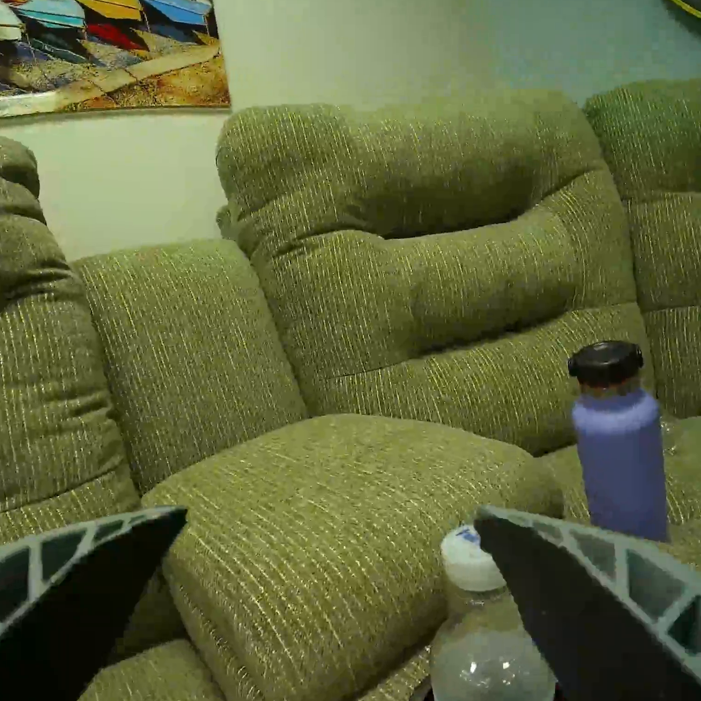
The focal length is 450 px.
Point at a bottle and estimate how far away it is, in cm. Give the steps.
Position in the image: (614, 413)
Edge pixels: (577, 446), (662, 438)
Span in pixels = √((662 − 577)² + (446 − 438)²) = 85 px
Physical span ≈ 6.8 cm
Distance from the camera = focal length × physical span ÷ span in pixels = 450 × 6.8 ÷ 85 = 36.0 cm
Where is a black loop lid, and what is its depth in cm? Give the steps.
Position in the image: (614, 362)
Edge pixels: (568, 371), (642, 355)
Span in pixels = √((642 − 568)² + (371 − 355)²) = 76 px
Physical span ≈ 5.9 cm
Distance from the camera = focal length × physical span ÷ span in pixels = 450 × 5.9 ÷ 76 = 34.9 cm
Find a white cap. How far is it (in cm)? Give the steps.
Position in the image: (470, 567)
Edge pixels: (451, 532), (482, 590)
Span in pixels = √((482 − 451)² + (590 − 532)²) = 66 px
Physical span ≈ 3.1 cm
Distance from the camera = focal length × physical span ÷ span in pixels = 450 × 3.1 ÷ 66 = 21.1 cm
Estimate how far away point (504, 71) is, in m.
1.471
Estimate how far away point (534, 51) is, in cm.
136.7
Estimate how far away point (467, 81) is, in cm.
140.1
